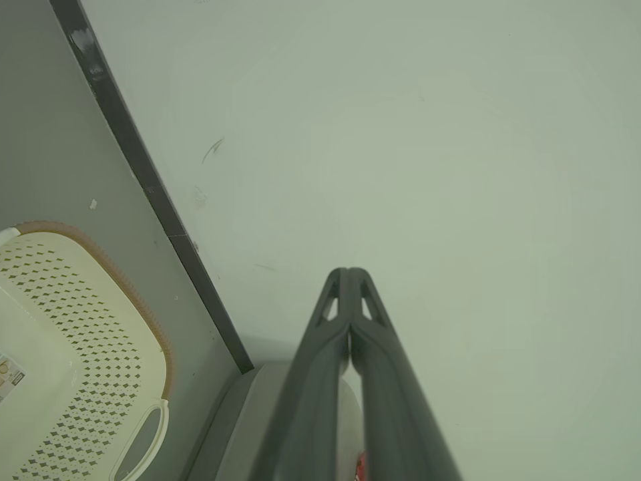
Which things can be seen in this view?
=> Gripper, pale wall, dark baseboard, grey floor, cream basket, rounded whitish object, bit of red
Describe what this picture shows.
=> A closed grey gripper points toward a pale wall, with a cream perforated basket on a grey floor at the left and a rounded whitish object partly hidden behind the gripper.
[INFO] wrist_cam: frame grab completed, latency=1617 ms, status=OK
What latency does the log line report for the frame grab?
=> The log line reports a latency of 1617 ms.
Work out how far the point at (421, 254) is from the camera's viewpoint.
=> 60.1 cm
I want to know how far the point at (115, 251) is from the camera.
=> 59.0 cm
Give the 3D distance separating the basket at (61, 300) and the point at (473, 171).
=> 59.0 cm
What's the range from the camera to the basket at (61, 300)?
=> 42.7 cm
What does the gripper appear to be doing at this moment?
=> Pointing at a wall, holding nothing visible
